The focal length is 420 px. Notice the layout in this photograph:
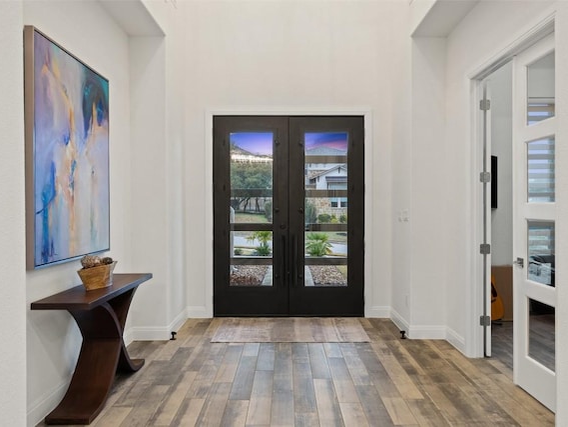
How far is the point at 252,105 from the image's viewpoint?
477cm

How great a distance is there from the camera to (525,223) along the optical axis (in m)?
2.78

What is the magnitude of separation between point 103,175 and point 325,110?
2540 millimetres

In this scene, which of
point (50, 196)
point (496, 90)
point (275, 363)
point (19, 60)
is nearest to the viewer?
point (19, 60)

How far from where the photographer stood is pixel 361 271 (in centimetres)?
479

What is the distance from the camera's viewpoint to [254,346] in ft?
12.4

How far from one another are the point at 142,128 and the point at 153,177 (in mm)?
465

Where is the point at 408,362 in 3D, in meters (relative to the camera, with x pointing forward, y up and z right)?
(3.34, -1.18, 0.99)

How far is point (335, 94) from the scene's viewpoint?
15.7ft

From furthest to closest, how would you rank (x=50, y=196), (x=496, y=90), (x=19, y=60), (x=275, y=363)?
(x=496, y=90) > (x=275, y=363) > (x=50, y=196) > (x=19, y=60)

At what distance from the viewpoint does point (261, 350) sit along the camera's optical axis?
3675mm

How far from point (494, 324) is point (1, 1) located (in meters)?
4.71

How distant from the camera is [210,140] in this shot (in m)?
4.75

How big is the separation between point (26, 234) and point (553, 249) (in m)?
3.06

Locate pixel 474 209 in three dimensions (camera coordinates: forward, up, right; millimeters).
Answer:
(3468, 33, 1578)

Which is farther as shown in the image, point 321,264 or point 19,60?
point 321,264

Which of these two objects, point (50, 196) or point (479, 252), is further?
point (479, 252)

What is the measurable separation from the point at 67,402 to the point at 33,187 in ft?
4.31

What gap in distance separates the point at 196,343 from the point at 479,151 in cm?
298

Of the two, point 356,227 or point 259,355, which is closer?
point 259,355

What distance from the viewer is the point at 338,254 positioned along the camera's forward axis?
4.80 m

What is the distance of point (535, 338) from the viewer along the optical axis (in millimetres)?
2703

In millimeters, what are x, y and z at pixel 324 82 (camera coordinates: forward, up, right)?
(4768, 1481, 464)
